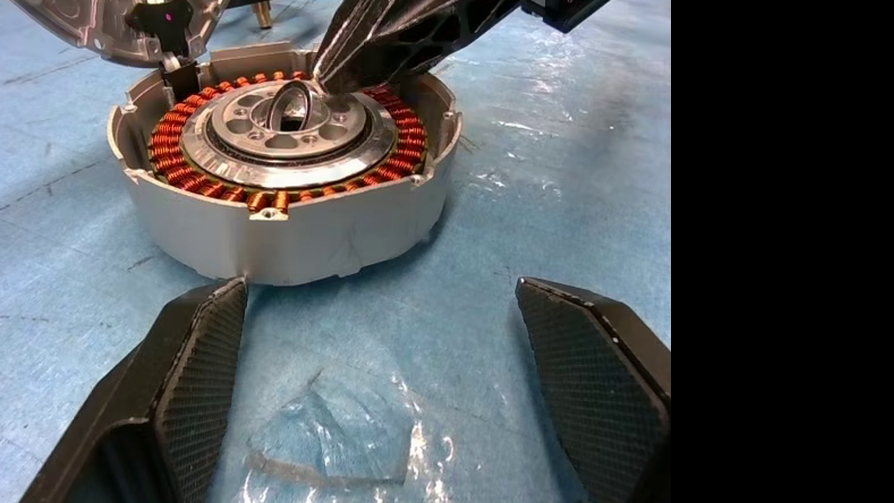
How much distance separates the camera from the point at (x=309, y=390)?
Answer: 101 mm
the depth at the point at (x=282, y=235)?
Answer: 98 mm
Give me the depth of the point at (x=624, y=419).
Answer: 65 mm
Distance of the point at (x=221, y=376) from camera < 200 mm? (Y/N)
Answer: Y
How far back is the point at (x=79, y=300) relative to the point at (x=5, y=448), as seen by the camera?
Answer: 28 mm
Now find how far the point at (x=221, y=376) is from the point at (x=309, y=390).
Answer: 22 mm
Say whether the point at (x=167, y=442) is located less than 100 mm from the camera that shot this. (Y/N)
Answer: Y
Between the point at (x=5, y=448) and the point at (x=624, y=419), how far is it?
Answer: 114 mm
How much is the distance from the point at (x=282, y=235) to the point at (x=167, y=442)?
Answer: 49 mm
